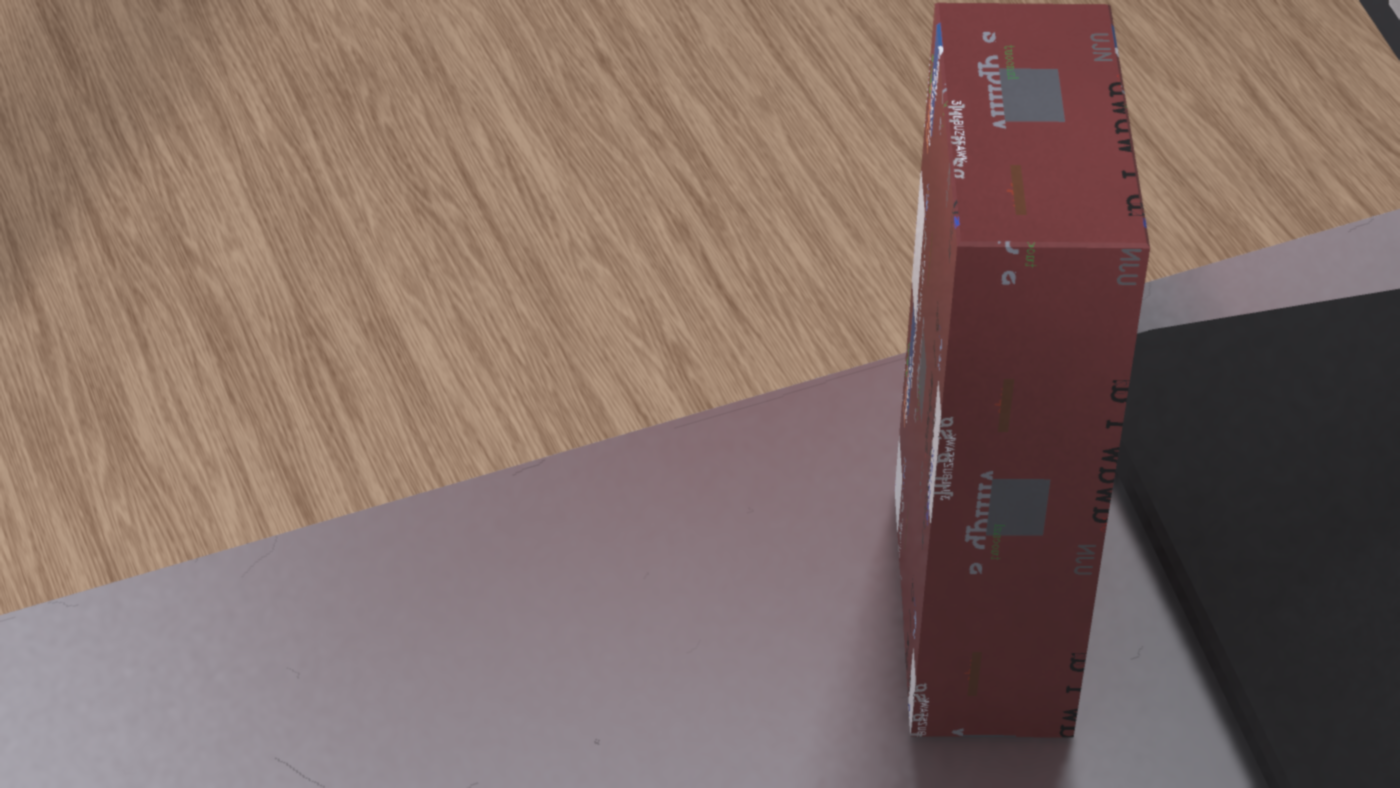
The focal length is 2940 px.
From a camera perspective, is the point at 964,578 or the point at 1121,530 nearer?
the point at 964,578

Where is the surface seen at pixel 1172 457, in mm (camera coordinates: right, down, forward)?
(127, 17, 791)

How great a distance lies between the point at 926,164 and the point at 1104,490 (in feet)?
0.30

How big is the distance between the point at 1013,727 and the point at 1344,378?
0.515ft

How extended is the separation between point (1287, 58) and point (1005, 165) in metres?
1.49

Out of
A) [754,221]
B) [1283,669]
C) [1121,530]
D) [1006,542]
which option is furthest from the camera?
[754,221]

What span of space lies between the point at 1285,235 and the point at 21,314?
0.82 meters

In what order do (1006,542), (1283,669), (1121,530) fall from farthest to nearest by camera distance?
(1121,530) > (1283,669) > (1006,542)

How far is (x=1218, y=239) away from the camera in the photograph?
6.332 feet

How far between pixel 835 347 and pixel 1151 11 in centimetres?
42.6

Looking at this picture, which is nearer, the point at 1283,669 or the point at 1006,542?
the point at 1006,542

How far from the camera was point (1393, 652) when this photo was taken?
0.74 metres

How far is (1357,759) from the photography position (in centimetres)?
71.7

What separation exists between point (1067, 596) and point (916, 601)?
0.132 ft

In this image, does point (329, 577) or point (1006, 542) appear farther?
point (329, 577)

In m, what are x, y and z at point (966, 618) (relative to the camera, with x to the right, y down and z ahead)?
(0.064, 0.054, 0.702)

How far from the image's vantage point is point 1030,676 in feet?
2.35

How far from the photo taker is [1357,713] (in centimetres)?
72.8

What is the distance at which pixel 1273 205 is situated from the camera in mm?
1955

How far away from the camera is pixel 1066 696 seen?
72.2cm

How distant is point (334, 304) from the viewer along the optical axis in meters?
1.88

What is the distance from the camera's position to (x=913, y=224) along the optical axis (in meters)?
1.94

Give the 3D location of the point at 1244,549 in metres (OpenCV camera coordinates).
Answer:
(0.142, 0.041, 0.767)
